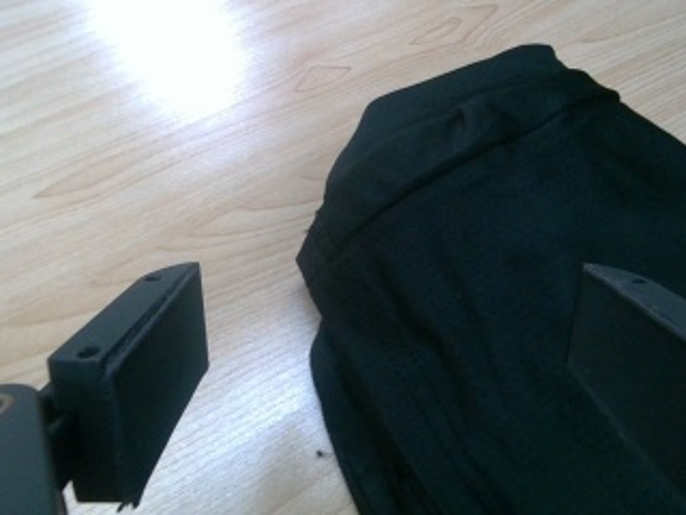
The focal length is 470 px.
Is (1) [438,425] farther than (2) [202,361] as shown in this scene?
Yes

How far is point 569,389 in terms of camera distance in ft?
0.424

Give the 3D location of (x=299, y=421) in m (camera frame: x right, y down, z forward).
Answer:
(-0.014, 0.052, 0.149)

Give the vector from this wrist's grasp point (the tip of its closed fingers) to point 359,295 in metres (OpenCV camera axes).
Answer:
(-0.006, 0.004, 0.026)

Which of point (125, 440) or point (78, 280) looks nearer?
point (125, 440)

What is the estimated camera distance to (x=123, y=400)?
0.067 meters

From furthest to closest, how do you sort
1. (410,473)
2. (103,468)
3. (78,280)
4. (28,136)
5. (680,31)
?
(680,31), (28,136), (78,280), (410,473), (103,468)

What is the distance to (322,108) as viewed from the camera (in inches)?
8.78

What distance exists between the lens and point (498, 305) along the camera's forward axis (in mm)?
135

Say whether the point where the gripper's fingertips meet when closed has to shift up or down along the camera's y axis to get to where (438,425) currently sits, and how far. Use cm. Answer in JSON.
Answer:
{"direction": "down", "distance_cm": 3.9}

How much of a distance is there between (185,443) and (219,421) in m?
0.012

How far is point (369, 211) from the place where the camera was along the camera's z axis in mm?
141

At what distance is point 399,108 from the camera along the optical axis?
6.36 inches

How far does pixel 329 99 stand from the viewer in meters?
0.226

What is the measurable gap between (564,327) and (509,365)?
2.0 centimetres

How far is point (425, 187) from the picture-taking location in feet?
0.460

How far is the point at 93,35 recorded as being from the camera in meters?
0.258

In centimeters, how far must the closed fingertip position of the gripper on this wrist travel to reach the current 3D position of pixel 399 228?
3.1

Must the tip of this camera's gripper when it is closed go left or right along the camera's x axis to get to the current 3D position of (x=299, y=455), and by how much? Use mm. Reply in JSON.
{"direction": "left", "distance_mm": 24}

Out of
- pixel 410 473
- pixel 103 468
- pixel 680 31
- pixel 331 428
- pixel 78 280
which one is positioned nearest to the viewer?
pixel 103 468

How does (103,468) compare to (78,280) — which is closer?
(103,468)

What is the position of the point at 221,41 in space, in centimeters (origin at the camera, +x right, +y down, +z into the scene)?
(-6.6, -11.7, 25.2)

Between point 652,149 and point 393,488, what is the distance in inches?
5.81

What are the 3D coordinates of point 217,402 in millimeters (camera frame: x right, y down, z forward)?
(-41, 47, 153)

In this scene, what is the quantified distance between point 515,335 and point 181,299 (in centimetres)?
9.3

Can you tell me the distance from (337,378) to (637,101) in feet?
0.649

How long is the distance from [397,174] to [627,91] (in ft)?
0.522
